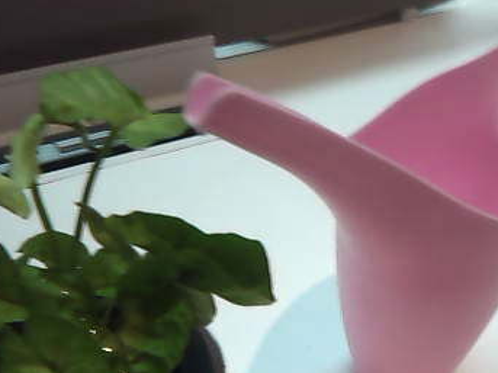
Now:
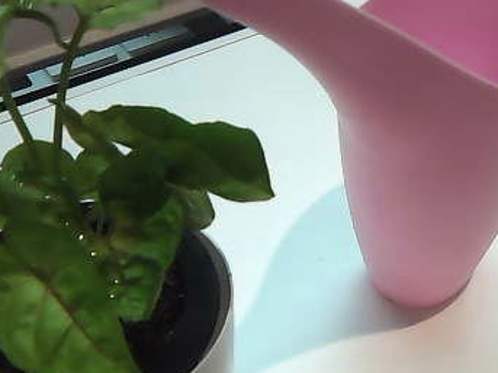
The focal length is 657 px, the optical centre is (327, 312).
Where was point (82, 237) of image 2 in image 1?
[94, 332]
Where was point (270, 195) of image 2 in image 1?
[271, 300]
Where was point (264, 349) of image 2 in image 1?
out of view
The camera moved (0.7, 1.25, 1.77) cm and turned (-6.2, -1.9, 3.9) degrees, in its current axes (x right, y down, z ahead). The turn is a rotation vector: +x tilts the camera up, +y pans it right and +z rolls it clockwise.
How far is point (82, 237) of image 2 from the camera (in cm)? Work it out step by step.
Match in image 1: (94, 332)
Lens distortion: small
Corrected for the turn = (94, 332) rotated by (6.2, 1.9, -3.9) degrees = (117, 276)
Shift in y = 276 - 237 = 39 px
Pixels from centre = 276 - 312 = -36 px
Depth = (focal length · move down - pixels from centre · move ahead) / shift = (657 · 1.25 - (-36) · 1.77) / 39 = (821.25 - (-63.72)) / 39 = 884.97 / 39 = 22.7 cm
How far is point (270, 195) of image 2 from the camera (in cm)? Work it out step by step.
Match in image 1: (271, 300)
Lens distortion: small
Corrected for the turn = (271, 300) rotated by (6.2, 1.9, -3.9) degrees = (289, 232)
Shift in y = 232 - 195 = 37 px
Pixels from centre = 232 - 312 = -80 px
Depth = (focal length · move down - pixels from centre · move ahead) / shift = (657 · 1.25 - (-80) · 1.77) / 37 = (821.25 - (-141.6)) / 37 = 962.85 / 37 = 26.0 cm
